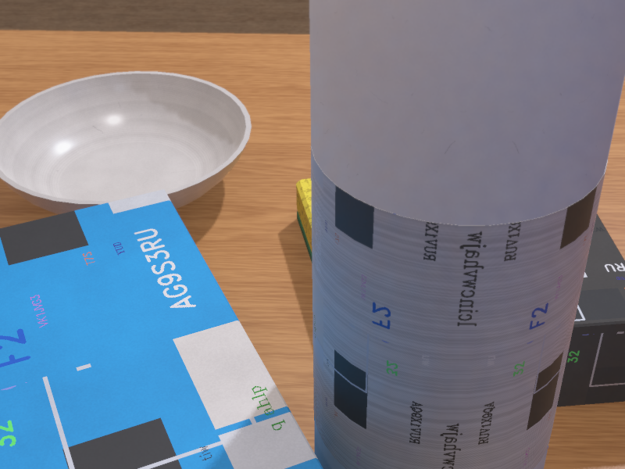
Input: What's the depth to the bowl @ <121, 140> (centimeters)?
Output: Approx. 57.9 centimetres
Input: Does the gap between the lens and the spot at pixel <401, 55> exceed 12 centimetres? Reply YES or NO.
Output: YES
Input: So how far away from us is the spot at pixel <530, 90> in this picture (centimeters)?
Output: Approx. 22.7 centimetres
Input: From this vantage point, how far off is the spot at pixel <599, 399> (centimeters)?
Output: Approx. 40.4 centimetres
